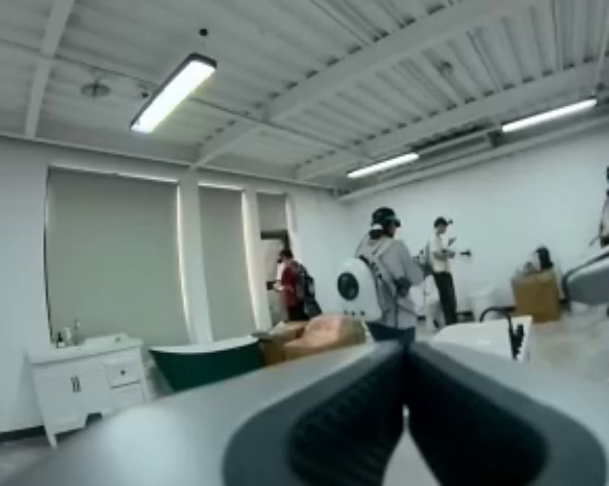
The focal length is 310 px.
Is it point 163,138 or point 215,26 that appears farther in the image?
point 163,138

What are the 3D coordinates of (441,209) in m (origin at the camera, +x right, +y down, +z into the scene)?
(2.256, -0.524, 4.891)

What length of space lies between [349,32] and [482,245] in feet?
12.717

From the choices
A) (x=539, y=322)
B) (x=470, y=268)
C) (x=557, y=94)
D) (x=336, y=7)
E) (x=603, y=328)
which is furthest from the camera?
(x=470, y=268)

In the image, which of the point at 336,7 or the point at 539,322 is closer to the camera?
the point at 336,7

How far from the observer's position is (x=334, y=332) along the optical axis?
11.896 feet

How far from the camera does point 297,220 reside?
17.216 feet

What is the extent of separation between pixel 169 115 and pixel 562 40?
3.997 meters

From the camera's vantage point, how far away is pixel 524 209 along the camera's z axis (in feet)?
12.938

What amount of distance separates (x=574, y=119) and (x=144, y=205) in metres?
5.929

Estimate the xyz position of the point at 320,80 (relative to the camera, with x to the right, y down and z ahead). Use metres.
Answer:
(0.080, -1.393, 2.516)

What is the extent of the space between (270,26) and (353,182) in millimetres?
3367

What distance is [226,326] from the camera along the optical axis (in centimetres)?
445.1

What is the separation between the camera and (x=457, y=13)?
161.9 centimetres

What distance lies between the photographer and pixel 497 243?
428.7 cm

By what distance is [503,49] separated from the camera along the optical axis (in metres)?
2.099

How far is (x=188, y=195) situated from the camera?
4224 millimetres

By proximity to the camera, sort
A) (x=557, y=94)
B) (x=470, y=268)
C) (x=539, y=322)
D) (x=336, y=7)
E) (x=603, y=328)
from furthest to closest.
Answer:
(x=470, y=268) → (x=539, y=322) → (x=557, y=94) → (x=603, y=328) → (x=336, y=7)

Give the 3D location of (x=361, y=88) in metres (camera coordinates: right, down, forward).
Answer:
(0.514, -1.532, 2.859)

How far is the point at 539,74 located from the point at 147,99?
4083 millimetres

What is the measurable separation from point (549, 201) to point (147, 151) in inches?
214.27

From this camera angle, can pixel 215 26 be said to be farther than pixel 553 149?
No

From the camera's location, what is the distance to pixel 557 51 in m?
2.008
